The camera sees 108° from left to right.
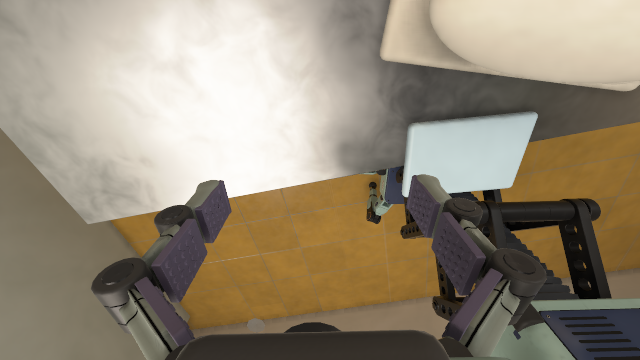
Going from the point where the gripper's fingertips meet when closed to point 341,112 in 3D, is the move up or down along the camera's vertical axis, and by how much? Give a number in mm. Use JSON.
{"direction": "up", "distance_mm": 114}

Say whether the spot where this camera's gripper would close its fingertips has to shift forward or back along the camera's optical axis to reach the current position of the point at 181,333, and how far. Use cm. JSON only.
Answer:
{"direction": "back", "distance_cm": 7.7}

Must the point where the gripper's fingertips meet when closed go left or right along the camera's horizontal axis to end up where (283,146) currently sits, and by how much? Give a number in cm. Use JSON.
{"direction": "left", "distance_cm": 6.1}

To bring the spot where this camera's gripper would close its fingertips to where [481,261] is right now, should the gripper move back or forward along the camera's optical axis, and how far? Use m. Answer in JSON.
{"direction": "back", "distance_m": 0.057}

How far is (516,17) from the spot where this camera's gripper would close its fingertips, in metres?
0.244

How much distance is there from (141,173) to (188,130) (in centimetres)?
13.0

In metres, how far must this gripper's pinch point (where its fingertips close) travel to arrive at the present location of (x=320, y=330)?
0.110

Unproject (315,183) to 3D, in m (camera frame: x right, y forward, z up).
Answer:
(-0.027, 1.426, -0.021)

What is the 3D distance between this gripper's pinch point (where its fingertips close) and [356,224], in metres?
1.504

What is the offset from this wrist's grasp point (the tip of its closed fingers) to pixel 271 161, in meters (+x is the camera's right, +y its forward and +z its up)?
(-0.084, 0.273, 0.040)

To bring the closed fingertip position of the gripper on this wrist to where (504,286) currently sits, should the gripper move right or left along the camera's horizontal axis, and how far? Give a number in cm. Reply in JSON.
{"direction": "right", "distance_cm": 5.7}

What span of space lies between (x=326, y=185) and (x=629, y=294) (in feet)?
7.843

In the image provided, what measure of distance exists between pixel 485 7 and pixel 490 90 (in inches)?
7.28

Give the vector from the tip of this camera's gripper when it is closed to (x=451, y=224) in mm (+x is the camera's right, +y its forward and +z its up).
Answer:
(55, -43, -11)

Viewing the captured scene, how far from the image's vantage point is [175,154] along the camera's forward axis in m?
0.403

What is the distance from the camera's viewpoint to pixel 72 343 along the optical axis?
1223mm

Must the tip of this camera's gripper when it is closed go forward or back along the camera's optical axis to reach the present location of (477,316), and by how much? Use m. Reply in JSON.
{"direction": "back", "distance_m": 0.075}

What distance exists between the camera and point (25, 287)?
3.575 feet

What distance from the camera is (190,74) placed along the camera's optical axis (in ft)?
1.119

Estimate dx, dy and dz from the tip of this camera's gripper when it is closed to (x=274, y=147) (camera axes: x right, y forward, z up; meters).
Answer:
(-0.076, 0.260, 0.063)
